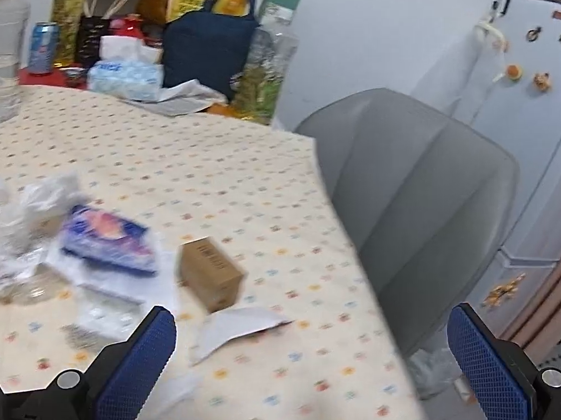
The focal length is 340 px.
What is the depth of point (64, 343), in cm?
15.6
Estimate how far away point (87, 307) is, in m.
0.18
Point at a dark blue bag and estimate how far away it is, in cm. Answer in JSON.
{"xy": [206, 44], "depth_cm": 60.1}
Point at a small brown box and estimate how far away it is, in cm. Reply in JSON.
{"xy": [213, 277], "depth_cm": 21.7}
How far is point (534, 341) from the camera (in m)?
1.14
